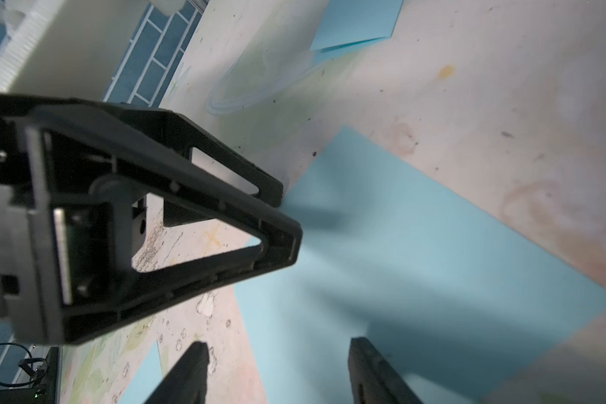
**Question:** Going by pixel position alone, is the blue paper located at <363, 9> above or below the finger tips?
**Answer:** above

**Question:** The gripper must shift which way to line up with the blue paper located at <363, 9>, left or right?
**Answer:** right

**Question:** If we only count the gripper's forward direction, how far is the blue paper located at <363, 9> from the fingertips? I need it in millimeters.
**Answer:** 142mm

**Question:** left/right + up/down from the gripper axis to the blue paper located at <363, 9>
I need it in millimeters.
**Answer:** right: 59mm, up: 126mm

